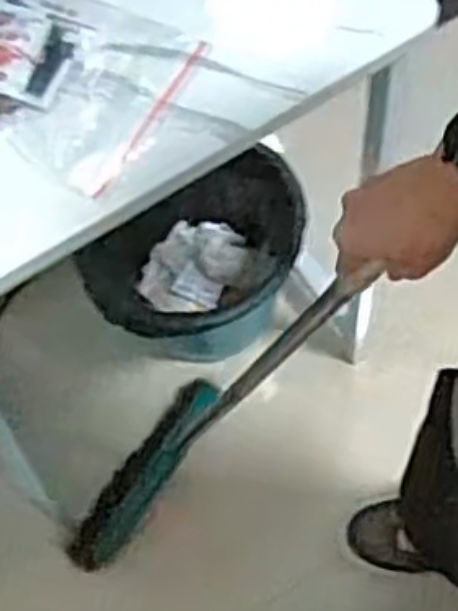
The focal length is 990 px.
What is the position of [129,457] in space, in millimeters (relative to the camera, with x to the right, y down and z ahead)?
(-134, 204, 1340)

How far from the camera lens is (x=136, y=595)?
4.229 feet

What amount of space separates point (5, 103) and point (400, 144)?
1142mm

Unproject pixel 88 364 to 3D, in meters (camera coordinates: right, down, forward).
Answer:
(-0.188, 0.078, 1.330)

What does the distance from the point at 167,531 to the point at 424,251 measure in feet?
2.68

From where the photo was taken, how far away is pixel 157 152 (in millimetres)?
651

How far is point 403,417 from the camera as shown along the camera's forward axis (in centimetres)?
134.1

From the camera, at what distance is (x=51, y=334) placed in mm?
1316

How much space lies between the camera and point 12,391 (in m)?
1.30

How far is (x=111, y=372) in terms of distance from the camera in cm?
133.9

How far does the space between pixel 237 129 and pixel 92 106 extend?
10.0 cm

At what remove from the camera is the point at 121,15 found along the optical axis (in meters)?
0.70

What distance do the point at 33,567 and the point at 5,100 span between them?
2.576 feet

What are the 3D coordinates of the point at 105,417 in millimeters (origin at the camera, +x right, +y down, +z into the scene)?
(-165, 150, 1325)

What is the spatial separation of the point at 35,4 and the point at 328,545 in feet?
2.75

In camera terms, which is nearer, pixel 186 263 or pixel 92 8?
pixel 92 8

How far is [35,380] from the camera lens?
4.290ft

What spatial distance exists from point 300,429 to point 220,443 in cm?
11.2

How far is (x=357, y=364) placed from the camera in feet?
4.47
